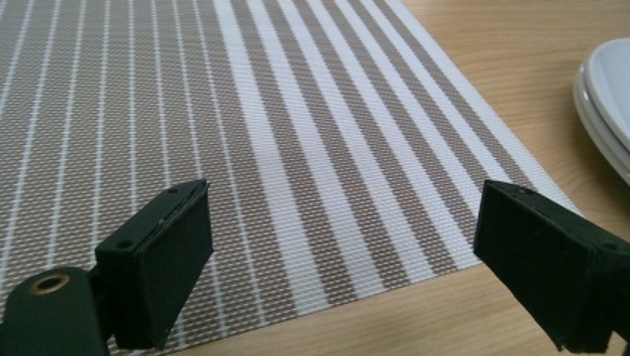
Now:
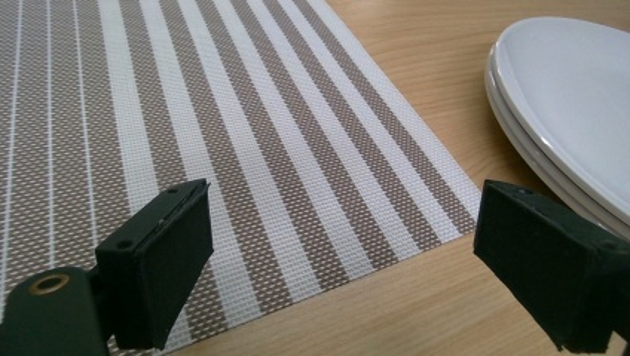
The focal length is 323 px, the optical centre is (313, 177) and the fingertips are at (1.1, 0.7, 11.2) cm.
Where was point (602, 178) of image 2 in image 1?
out of view
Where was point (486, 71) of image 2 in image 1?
[575, 87]
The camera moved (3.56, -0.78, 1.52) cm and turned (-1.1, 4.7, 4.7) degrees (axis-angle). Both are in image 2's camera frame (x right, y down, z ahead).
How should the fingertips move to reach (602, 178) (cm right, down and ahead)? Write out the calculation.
Same point in image 1: out of view, so can't triangulate
Depth ≈ 16.1 cm
Right of the camera ≈ 14.6 cm
Down from the camera ≈ 0.1 cm
From the fingertips = (right, down, depth) - fingertips = (14.6, 0.1, 16.1) - (1.1, 0.7, 11.2) = (13.5, -0.6, 4.9) cm
If I closed now, would that point be between the fingertips? no
